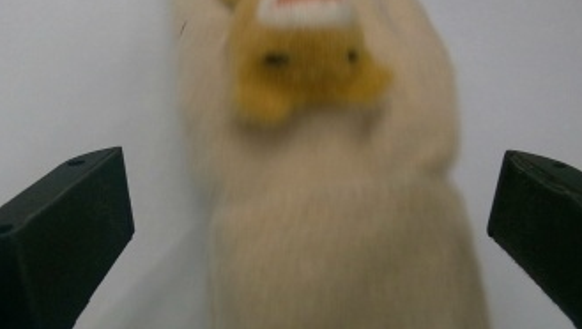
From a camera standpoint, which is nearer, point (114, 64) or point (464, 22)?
point (114, 64)

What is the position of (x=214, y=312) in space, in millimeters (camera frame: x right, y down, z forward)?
(-23, 46, 117)

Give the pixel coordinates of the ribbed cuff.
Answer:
(345, 287)

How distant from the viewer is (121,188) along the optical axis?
8.3 centimetres

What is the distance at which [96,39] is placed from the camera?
0.16 m

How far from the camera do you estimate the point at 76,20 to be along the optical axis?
0.17 m

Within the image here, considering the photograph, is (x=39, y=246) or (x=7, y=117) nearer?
(x=39, y=246)

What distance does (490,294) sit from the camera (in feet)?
0.45

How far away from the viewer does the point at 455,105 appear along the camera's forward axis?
0.16 meters

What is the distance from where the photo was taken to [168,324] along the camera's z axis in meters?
0.12

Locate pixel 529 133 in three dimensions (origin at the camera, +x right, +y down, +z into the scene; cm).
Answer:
(10.1, -1.3, 16.3)

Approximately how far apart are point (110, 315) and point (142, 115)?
2.92 inches

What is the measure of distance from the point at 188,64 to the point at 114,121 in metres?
0.04

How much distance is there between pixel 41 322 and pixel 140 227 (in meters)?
0.08

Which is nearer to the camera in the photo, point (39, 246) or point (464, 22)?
point (39, 246)

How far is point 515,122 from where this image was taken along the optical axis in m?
0.16

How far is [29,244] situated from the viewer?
5.7 cm

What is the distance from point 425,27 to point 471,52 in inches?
0.93
